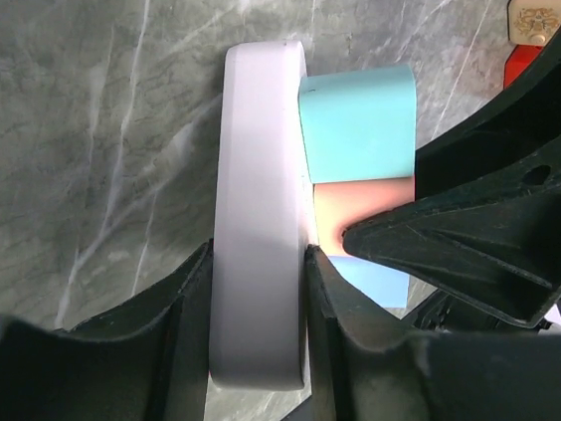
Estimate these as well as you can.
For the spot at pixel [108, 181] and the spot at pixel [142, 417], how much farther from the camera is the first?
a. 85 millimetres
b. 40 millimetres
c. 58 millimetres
a

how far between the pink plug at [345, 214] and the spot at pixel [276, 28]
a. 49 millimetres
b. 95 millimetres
b

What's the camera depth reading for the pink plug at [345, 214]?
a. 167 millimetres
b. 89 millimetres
a

